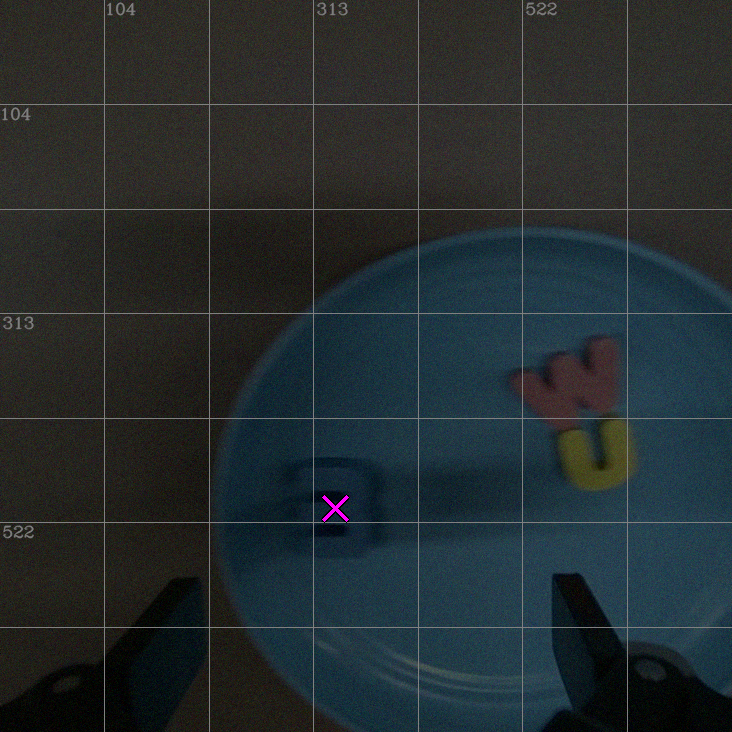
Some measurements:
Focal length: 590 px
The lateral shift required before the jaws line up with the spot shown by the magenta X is 18 millimeters to the left.
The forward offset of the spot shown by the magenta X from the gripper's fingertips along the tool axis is 45 millimeters.
